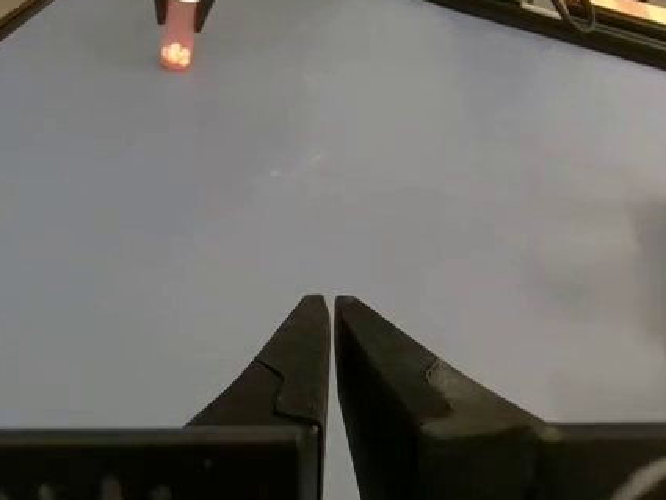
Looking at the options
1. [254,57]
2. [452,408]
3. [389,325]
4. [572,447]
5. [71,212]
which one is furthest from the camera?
[254,57]

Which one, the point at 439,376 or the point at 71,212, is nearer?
the point at 439,376

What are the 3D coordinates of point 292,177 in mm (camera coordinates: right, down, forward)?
(-26, -45, 318)

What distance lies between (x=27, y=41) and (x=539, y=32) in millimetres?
477

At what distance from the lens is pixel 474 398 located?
0.067 meters

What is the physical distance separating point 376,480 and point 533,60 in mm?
503

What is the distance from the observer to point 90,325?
226 mm

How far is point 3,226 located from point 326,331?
0.758 feet

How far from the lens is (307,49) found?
0.421 meters

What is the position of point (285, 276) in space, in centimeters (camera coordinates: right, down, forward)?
(-2.5, 1.4, 26.9)

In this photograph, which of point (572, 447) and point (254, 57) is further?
point (254, 57)

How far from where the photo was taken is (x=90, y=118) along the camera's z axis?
1.019 feet

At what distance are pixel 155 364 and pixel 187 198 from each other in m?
0.104

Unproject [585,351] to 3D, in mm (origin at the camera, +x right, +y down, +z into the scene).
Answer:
(134, 54, 284)

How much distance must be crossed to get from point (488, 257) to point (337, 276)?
9.7 centimetres

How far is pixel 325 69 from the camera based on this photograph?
0.406 meters

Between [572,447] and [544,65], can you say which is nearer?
[572,447]

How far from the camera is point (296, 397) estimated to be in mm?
65

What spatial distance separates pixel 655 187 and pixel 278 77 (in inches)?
11.68

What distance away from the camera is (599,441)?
3.7 centimetres

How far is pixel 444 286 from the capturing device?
0.290 meters

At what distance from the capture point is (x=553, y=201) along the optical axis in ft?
1.186

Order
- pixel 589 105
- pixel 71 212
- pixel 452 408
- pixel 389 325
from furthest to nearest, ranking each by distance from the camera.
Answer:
pixel 589 105 → pixel 71 212 → pixel 389 325 → pixel 452 408
